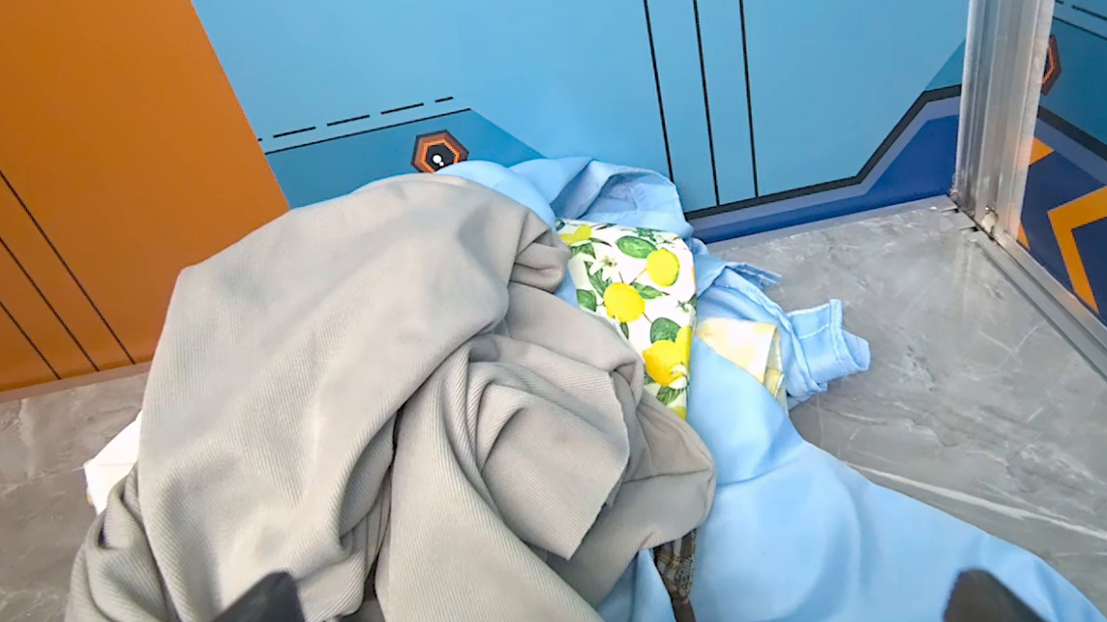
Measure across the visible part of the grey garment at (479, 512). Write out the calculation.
Actual span ≈ 20.3 cm
Edge pixels: (128, 477), (685, 533)
Span in the image = sqrt((685 - 128)^2 + (533 - 477)^2) = 560 px
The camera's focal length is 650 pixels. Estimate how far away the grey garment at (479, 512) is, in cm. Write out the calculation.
Distance from the camera = focal length * actual span / span in the image = 650 * 20.3 / 560 = 23.6 cm
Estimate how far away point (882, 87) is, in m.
0.543
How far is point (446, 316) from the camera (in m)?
0.246
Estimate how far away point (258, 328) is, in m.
0.251
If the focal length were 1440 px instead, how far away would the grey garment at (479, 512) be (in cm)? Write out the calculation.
Distance from the camera = focal length * actual span / span in the image = 1440 * 20.3 / 560 = 52.2 cm
